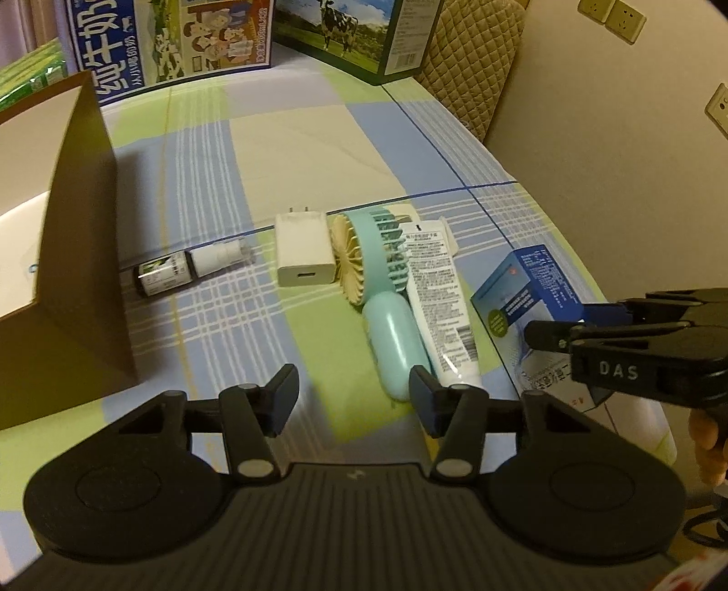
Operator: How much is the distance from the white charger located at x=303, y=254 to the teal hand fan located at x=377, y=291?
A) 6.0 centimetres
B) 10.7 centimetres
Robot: A)
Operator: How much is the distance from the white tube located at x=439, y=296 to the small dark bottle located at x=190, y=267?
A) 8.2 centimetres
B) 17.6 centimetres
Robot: B)
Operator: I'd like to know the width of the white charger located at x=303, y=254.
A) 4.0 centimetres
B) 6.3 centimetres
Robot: A)
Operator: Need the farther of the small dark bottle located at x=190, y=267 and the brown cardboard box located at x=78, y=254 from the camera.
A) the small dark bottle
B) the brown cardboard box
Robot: A)
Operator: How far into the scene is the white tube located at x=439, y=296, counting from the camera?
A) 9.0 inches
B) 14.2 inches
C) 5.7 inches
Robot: A)
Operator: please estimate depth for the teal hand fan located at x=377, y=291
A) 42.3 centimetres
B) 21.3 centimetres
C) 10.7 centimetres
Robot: B)
